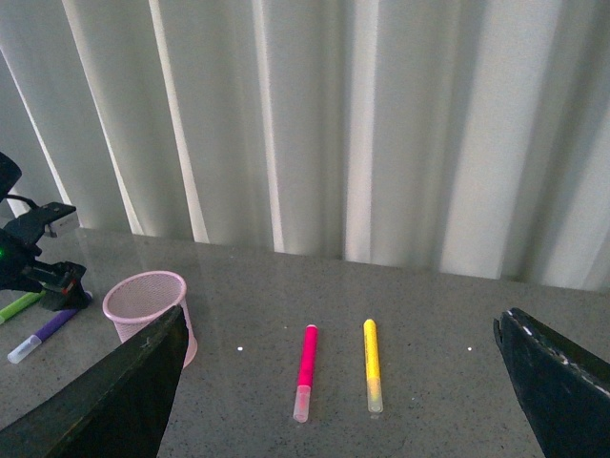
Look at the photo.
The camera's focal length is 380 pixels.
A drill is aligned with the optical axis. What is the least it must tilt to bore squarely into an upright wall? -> 28°
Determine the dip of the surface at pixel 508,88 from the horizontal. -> 88°
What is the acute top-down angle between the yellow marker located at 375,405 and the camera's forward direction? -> 6°
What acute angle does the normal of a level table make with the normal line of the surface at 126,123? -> 87°
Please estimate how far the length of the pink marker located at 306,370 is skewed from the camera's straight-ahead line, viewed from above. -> 7°
